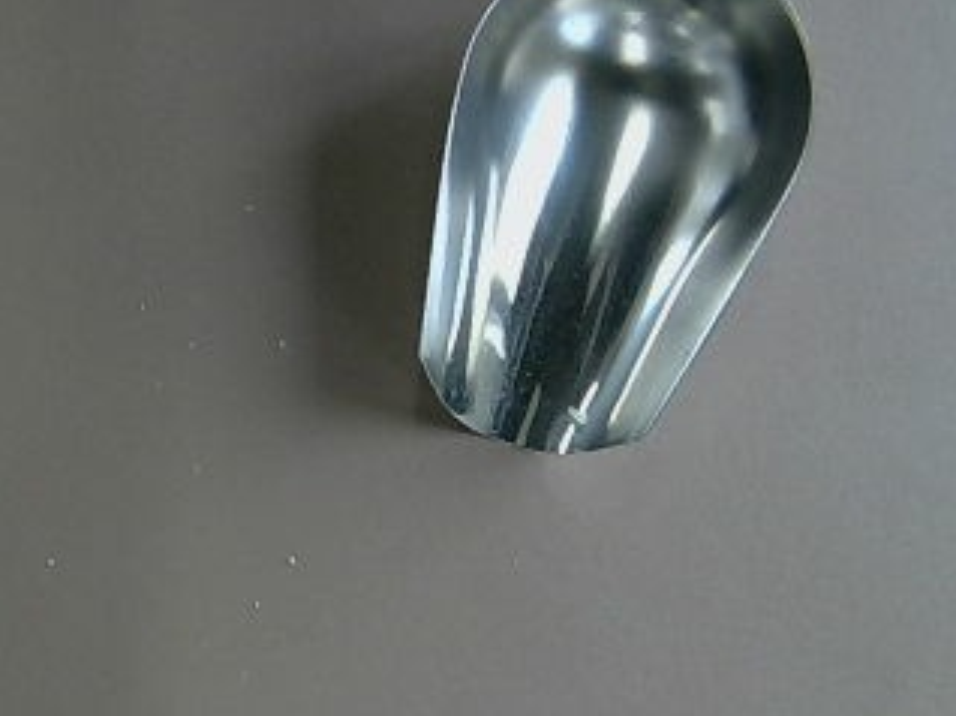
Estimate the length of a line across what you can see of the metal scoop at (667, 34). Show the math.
Actual size ~ 8.4 cm
Opposite edges: (494, 3), (804, 59)
Size in pixels = sqrt((804 - 494)**2 + (59 - 3)**2) = 315 px
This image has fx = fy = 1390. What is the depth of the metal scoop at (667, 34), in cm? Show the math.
Depth = focal length * actual size / size in pixels = 1390 * 8.4 / 315 = 37.1 cm
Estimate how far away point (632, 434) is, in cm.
38.8
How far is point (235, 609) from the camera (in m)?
0.402
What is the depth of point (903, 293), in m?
0.410
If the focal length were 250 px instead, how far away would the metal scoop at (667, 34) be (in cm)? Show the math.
Depth = focal length * actual size / size in pixels = 250 * 8.4 / 315 = 6.7 cm
